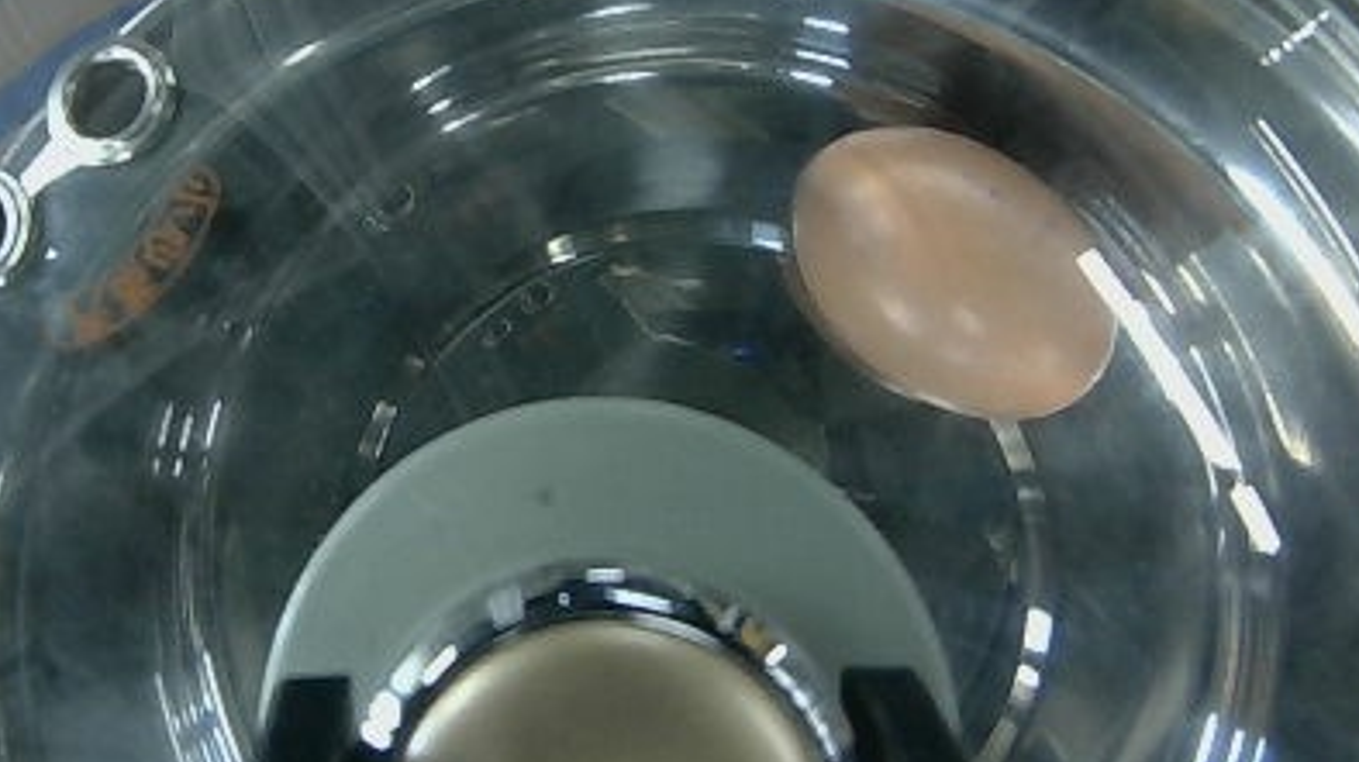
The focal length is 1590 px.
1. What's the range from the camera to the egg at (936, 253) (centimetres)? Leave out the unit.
25.7
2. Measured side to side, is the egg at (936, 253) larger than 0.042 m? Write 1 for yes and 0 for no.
1
